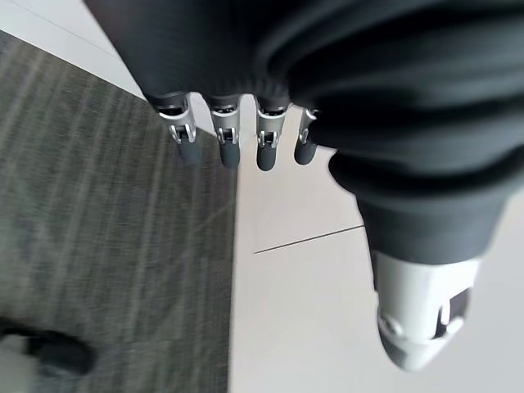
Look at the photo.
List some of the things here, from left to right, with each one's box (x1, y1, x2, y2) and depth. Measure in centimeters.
1. black and gray object: [0, 318, 96, 393], 42.1 cm
2. black and gray object: [157, 94, 201, 165], 12.3 cm
3. black and gray object: [206, 95, 240, 169], 13.9 cm
4. black and gray object: [256, 98, 288, 171], 13.4 cm
5. black and gray object: [294, 109, 318, 165], 14.3 cm

